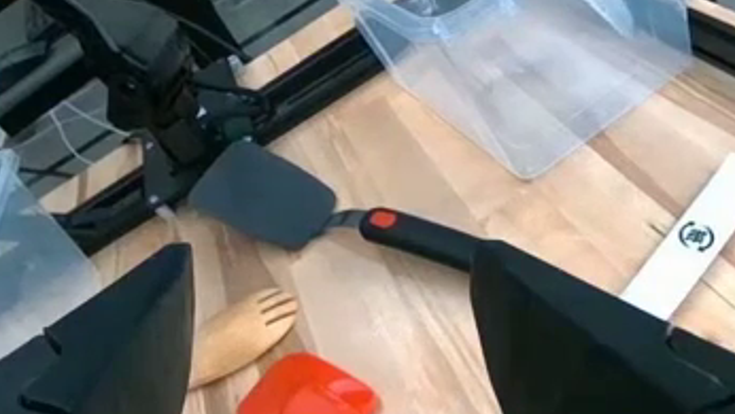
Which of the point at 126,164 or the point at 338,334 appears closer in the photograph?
the point at 338,334

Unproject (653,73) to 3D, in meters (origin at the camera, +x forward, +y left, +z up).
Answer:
(0.489, -0.192, 0.092)

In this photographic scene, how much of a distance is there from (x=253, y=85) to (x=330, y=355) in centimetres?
39.9

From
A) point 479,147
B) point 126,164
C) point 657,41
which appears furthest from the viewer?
point 126,164

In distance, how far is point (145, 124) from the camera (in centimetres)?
62.0

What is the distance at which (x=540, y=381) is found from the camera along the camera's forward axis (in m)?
0.090

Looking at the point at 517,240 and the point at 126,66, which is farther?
the point at 126,66

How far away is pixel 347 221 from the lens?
1.730 ft

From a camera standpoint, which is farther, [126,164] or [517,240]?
[126,164]

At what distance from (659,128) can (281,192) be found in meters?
0.280

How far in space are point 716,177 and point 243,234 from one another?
0.350 metres

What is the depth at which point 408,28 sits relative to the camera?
0.396 meters

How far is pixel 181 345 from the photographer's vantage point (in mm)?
93

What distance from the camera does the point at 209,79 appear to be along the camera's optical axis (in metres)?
0.764

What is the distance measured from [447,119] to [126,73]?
10.92 inches

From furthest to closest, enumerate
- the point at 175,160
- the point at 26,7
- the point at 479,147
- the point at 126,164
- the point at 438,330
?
the point at 26,7 > the point at 126,164 > the point at 175,160 > the point at 479,147 > the point at 438,330

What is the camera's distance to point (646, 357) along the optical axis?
2.88 inches

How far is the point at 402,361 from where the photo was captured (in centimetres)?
42.9

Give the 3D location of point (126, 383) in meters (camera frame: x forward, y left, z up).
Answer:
(0.070, 0.025, -0.018)

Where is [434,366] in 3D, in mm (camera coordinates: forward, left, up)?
(417, -37, -91)

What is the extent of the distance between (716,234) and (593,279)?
0.066m

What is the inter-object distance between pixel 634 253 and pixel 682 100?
0.415 ft

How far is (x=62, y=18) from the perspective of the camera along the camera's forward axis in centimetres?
55.2
